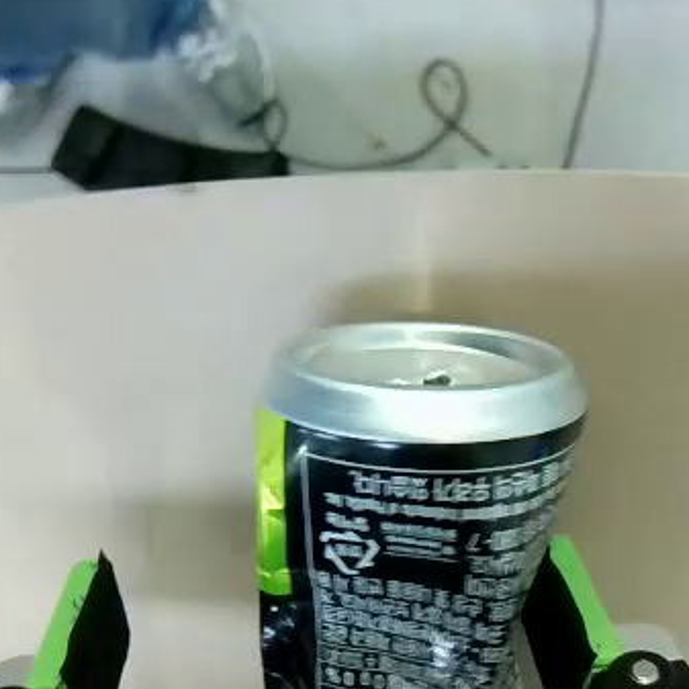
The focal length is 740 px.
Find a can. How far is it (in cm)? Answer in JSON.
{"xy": [416, 440], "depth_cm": 9.1}
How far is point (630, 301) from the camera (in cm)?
12.5
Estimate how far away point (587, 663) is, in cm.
9.8
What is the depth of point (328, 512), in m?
0.10
